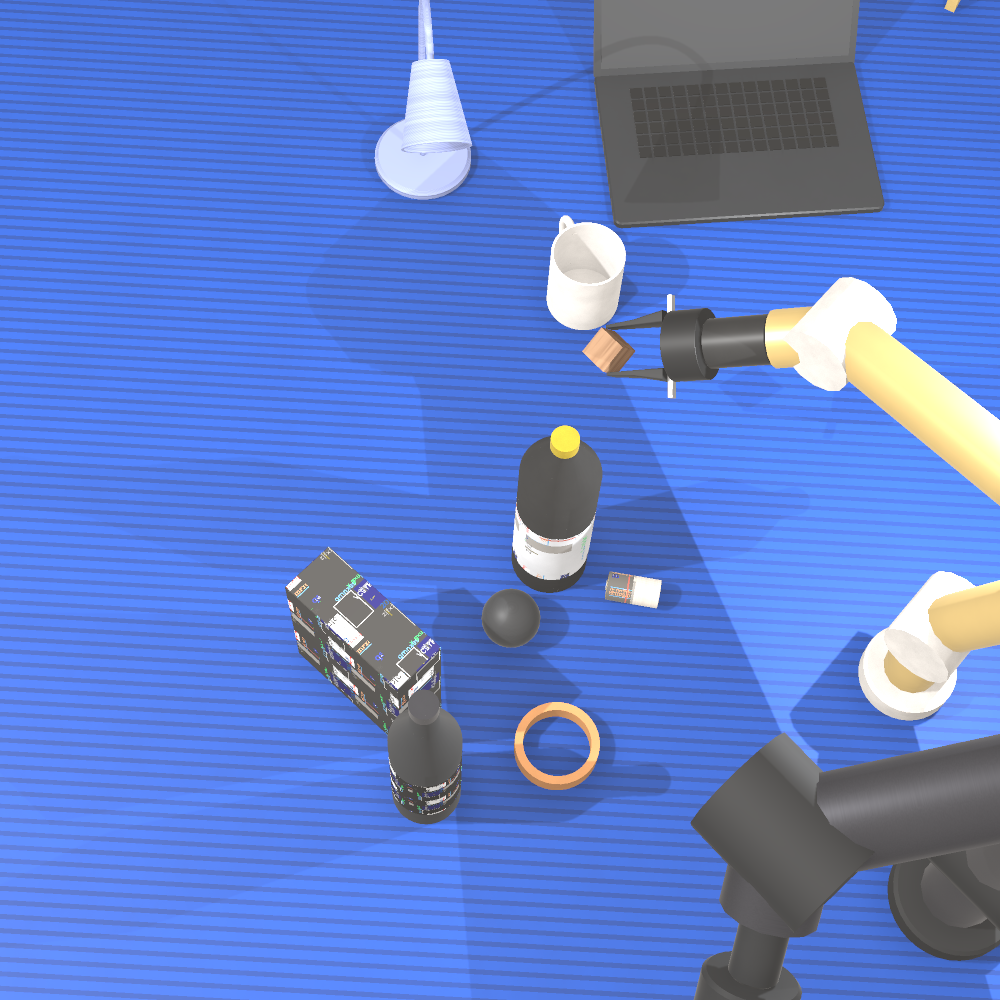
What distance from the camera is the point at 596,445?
7.084 feet

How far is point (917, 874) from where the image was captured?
1.92 m

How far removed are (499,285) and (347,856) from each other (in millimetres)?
744

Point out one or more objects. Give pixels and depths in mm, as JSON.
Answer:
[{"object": "ball", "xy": [511, 618], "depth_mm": 1993}, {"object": "mug", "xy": [585, 264], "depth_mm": 2249}]

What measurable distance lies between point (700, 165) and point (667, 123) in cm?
7.6

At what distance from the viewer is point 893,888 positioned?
191.2cm

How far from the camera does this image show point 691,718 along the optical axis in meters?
2.02

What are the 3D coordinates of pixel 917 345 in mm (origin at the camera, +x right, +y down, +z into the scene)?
(521, -193, 2231)

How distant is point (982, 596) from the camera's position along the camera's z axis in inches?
69.64

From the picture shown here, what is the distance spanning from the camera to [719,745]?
2.01m

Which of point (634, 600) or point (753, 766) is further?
point (634, 600)

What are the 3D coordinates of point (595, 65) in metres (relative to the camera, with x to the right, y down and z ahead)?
(0.126, -0.575, 2.367)

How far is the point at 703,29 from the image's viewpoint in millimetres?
2354

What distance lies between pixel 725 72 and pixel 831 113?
0.497 ft

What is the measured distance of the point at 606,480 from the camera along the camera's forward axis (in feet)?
7.02

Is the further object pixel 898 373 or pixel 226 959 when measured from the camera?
pixel 226 959

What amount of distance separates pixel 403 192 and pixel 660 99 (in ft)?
1.21
